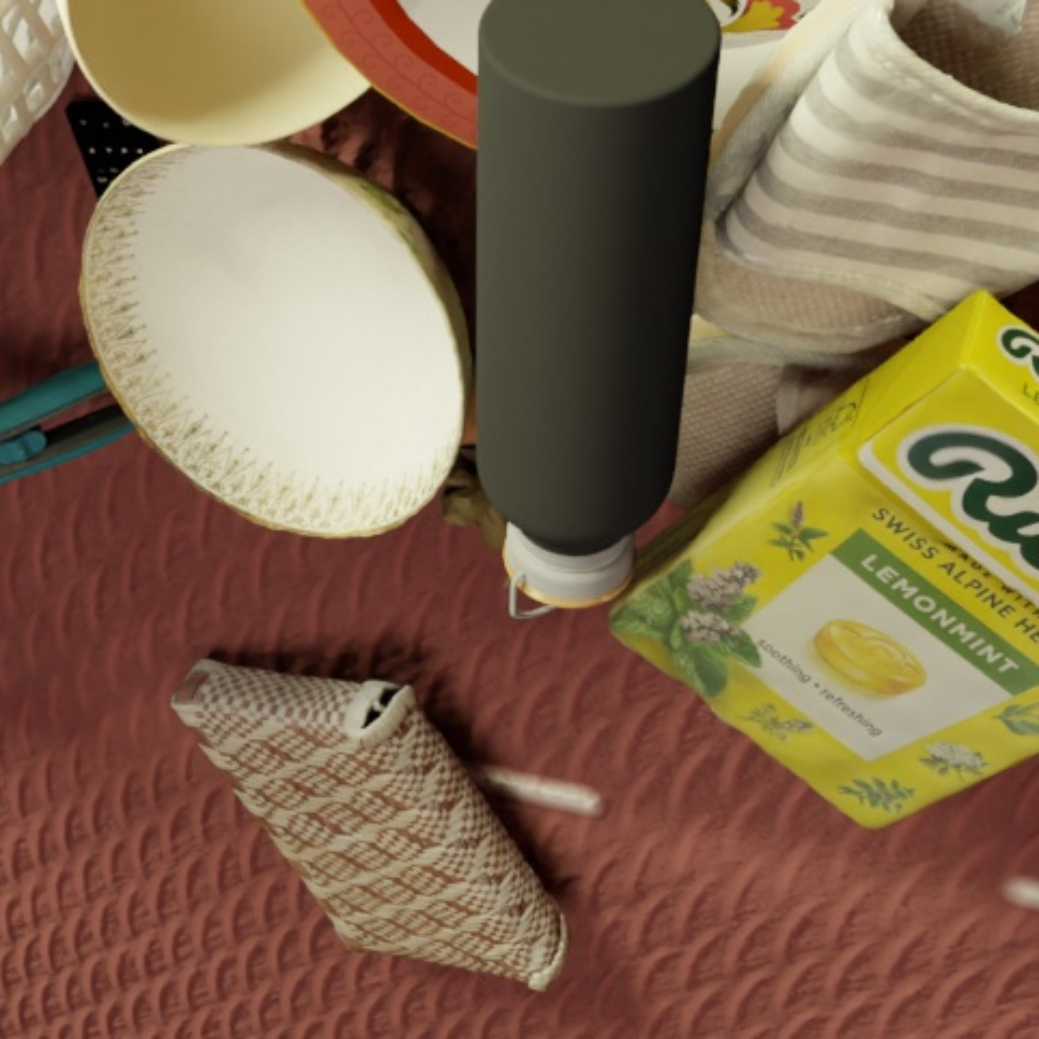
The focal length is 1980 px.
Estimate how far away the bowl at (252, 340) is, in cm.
65.6
